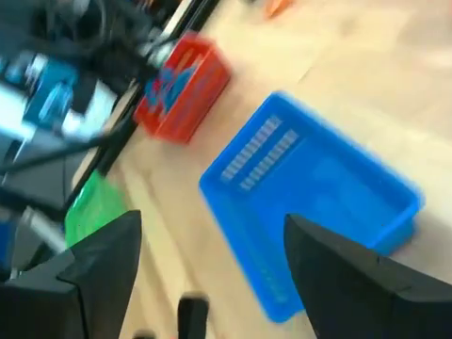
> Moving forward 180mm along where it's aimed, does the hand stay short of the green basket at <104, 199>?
Yes.
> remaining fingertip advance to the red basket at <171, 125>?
About 321mm.
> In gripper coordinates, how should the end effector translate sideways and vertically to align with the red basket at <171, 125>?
Left 32mm, then down 33mm.
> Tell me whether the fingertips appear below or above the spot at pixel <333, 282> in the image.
Above.
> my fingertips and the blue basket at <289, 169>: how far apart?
About 204mm.
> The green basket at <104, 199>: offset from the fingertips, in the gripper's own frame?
Left 143mm, then down 159mm, then forward 350mm.
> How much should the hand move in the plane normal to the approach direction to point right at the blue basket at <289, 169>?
Right 87mm, then down 44mm.
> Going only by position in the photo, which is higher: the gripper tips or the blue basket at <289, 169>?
The blue basket at <289, 169>.
